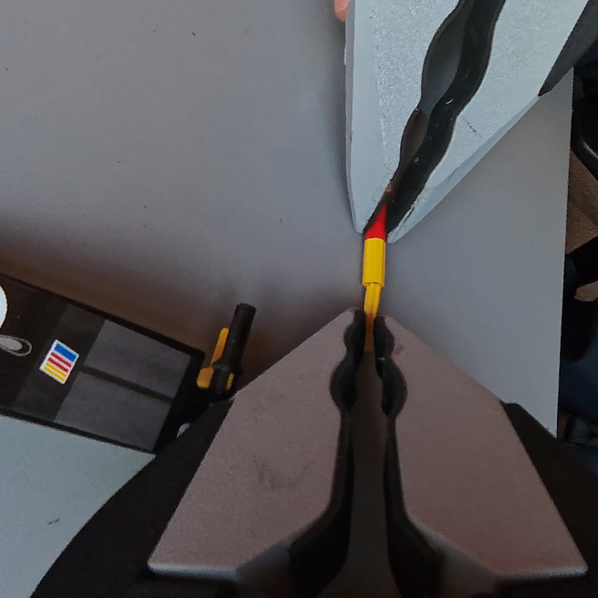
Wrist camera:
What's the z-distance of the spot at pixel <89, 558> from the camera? It's 0.067 m away.
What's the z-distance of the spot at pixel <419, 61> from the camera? It's 0.132 m away.
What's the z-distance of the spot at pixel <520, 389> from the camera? It's 0.185 m away.
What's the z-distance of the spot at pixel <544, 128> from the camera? It's 0.250 m away.
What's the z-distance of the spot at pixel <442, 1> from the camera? It's 0.127 m away.
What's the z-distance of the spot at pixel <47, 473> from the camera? It's 0.104 m away.
